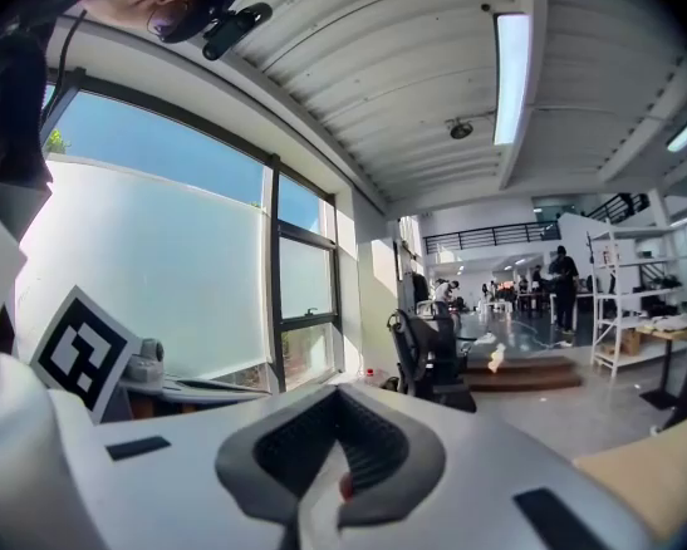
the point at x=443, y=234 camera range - 4.71 meters
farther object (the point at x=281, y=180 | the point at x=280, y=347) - the point at x=281, y=180
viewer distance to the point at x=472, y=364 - 2.06 meters
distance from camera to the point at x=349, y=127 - 1.52 meters
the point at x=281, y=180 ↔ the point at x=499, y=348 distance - 3.66 meters
